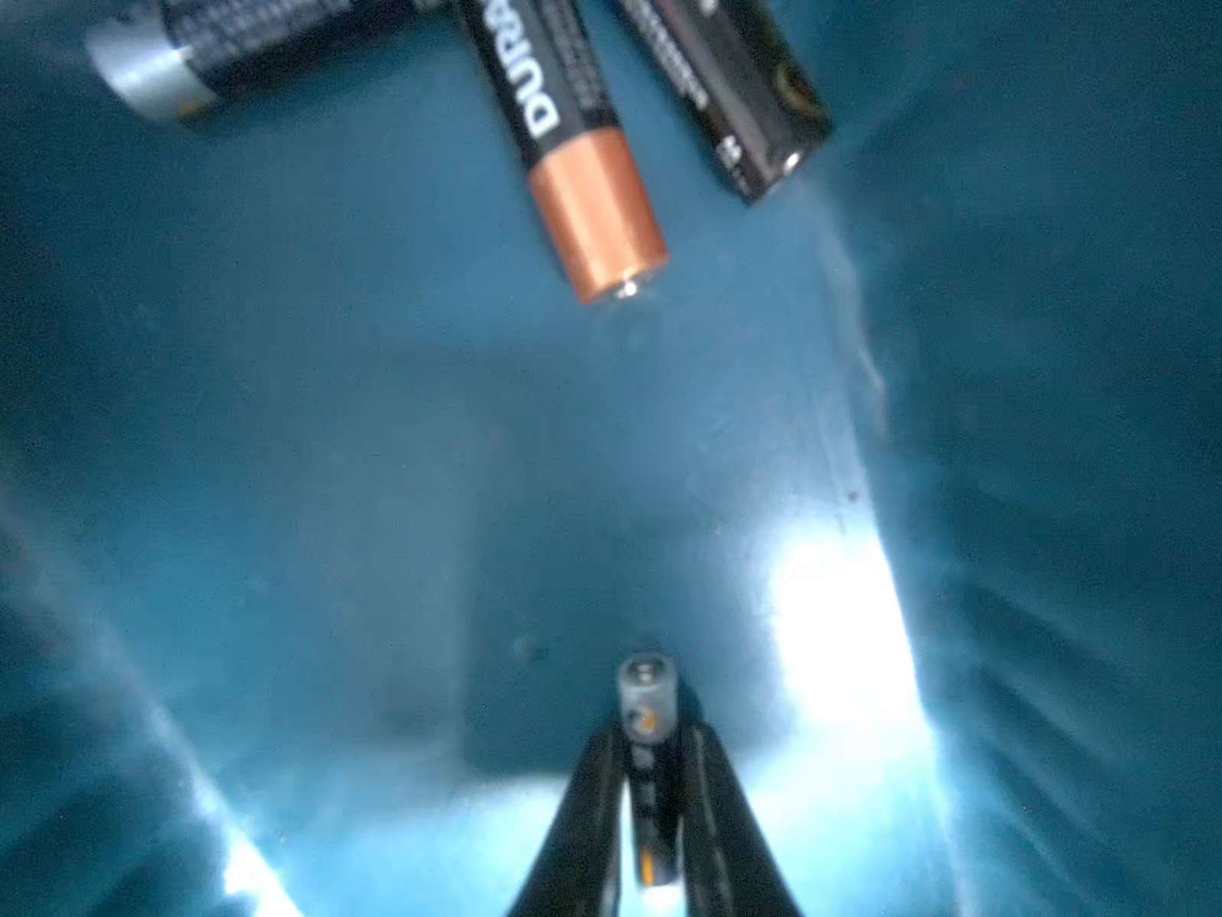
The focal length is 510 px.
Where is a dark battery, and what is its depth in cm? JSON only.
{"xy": [718, 46], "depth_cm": 6.4}
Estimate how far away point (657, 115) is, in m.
0.07
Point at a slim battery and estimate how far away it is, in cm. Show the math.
Location: (529, 36)
Endpoints: (521, 157), (617, 118)
Size in the image = sqrt((617 - 521)**2 + (157 - 118)**2) = 104 px
True size ~ 1.3 cm
Depth = focal length * true size / size in the image = 510 * 1.3 / 104 = 6.4 cm
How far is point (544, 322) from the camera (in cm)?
7.6
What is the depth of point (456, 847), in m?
0.10
